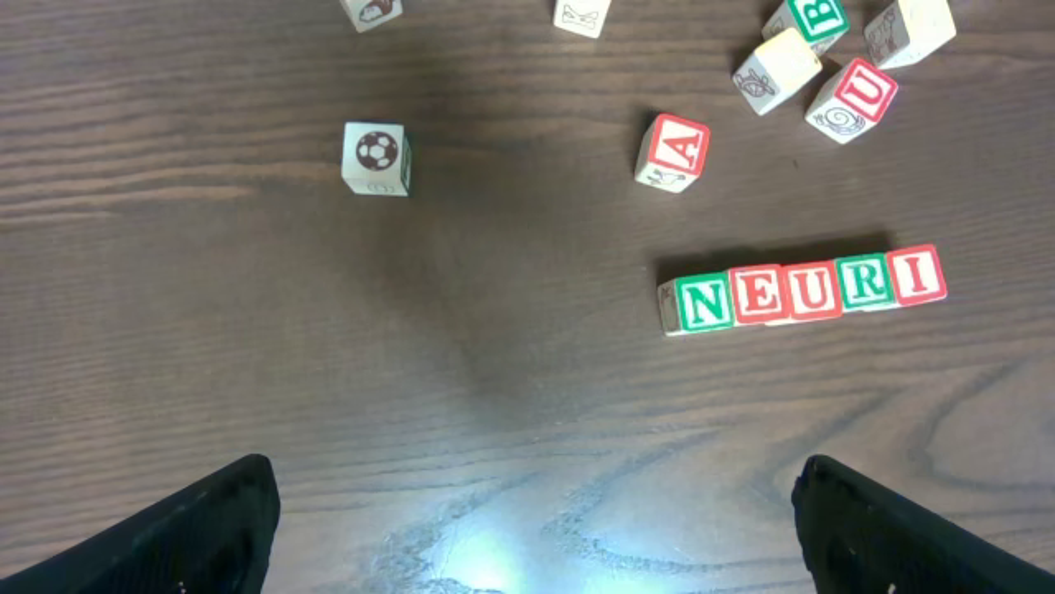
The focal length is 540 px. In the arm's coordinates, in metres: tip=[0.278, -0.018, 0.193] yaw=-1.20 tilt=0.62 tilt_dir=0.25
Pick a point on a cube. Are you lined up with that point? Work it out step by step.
Cube: pixel (782, 65)
Going straight down, the gripper lands at: (498, 415)
Error right in the picture ≈ 0.155 m
Error up in the picture ≈ 0.194 m
Picture right, in the arm's axes = (cos(yaw), sin(yaw)) = (cos(-1.20), sin(-1.20)) = (0.362, -0.932)
Picture up, in the arm's axes = (-sin(yaw), cos(yaw)) = (0.932, 0.362)
Move = error right × picture right + error up × picture up = 0.155 × (0.362, -0.932) + 0.194 × (0.932, 0.362) = (0.237, -0.074) m
New position = tip + move = (0.278, -0.018) + (0.237, -0.074) = (0.515, -0.092) m
Length of the move = √(0.237² + (-0.074)²) = 0.248 m
Lined up (within 0.02 m)? 0.248 ≥ 0.02, so no
